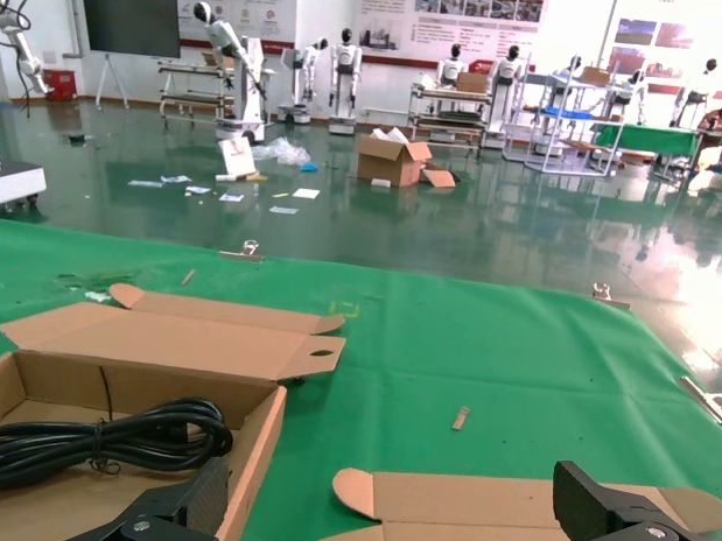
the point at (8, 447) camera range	32.4 centimeters.
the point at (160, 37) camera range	545.9 centimeters.
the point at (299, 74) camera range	562.4 centimeters.
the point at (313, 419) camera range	43.2 centimeters.
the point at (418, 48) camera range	538.4 centimeters.
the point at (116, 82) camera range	574.0 centimeters.
